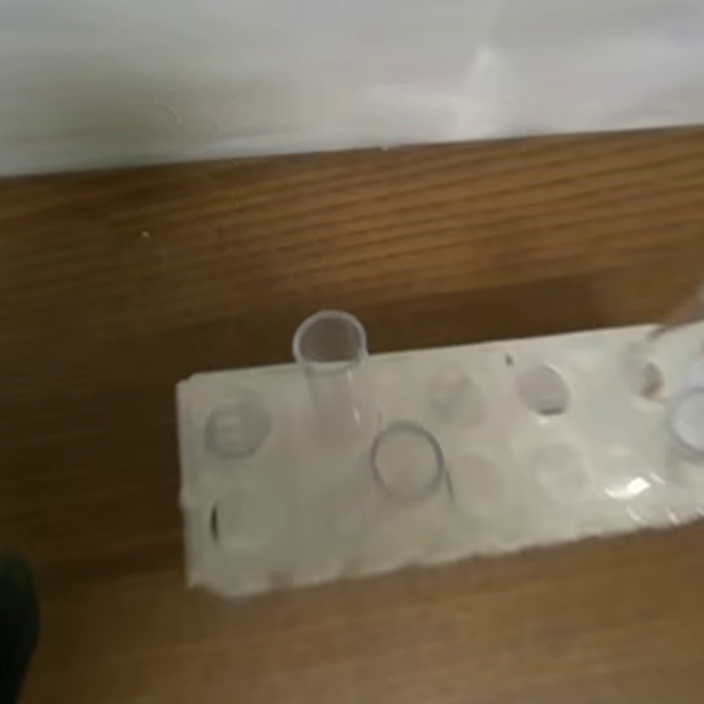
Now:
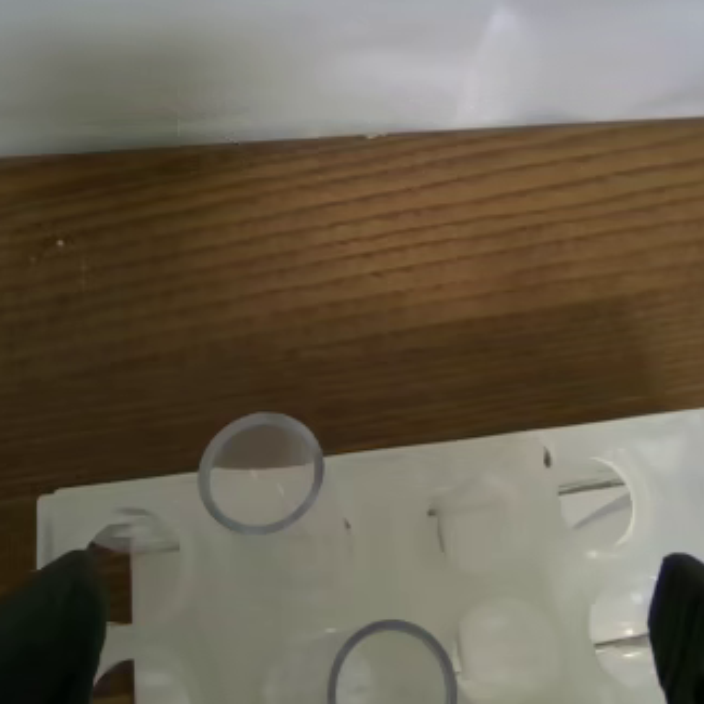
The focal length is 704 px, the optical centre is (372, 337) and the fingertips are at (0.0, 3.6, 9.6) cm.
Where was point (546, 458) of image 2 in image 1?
[509, 360]
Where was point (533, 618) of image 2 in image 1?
[499, 463]
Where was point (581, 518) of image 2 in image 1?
[531, 404]
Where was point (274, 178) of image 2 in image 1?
[307, 183]
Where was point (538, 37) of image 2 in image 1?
[515, 68]
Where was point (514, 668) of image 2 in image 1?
[486, 497]
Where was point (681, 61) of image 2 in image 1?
[633, 84]
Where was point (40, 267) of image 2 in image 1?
[130, 253]
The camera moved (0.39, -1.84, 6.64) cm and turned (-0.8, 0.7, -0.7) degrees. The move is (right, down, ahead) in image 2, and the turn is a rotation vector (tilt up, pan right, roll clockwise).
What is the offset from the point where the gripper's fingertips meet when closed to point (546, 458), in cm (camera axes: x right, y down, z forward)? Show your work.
Same point in image 1: (509, 360)
Lens distortion: small
Without the rotation = (509, 360) rotated by (0.8, -0.7, 0.7) degrees = (500, 352)
Parallax in y = 352 − 458 = -106 px
Pixels from centre = 352 − 337 = 15 px
Depth = (focal length × move down − pixels from centre × move ahead) ÷ parallax = (704 × (-1.84) − 15 × 6.64) ÷ (-106) = (-1295.36 − 99.6) ÷ (-106) = -1394.96 ÷ (-106) = 13.2 cm
Right of the camera = (x − centre x) × depth ÷ focal length = (546 − 372) × 13.2 ÷ 704 = 3.3 cm
Down from the camera = (y − centre y) × depth ÷ focal length = (458 − 337) × 13.2 ÷ 704 = 2.3 cm
Offset = (right, down, depth) − fingertips = (3.3, 2.3, 13.2) − (0.0, 3.6, 9.6) = (3.3, -1.3, 3.6) cm
Between the fingers? no
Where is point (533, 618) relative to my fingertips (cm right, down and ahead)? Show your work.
Same point in image 1: (499, 463)
Lens distortion: small
Without the rotation = (499, 463) rotated by (0.8, -0.7, 0.7) degrees = (488, 454)
Parallax in y = 454 − 618 = -164 px
Pixels from centre = 454 − 337 = 117 px
Depth = (focal length × move down − pixels from centre × move ahead) ÷ parallax = (704 × (-1.84) − 117 × 6.64) ÷ (-164) = (-1295.36 − 776.88) ÷ (-164) = -2072.24 ÷ (-164) = 12.6 cm
Right of the camera = (x − centre x) × depth ÷ focal length = (533 − 372) × 12.6 ÷ 704 = 2.9 cm
Down from the camera = (y − centre y) × depth ÷ focal length = (618 − 337) × 12.6 ÷ 704 = 5.0 cm
Offset = (right, down, depth) − fingertips = (2.9, 5.0, 12.6) − (0.0, 3.6, 9.6) = (2.9, 1.4, 3.0) cm
Between the fingers? no
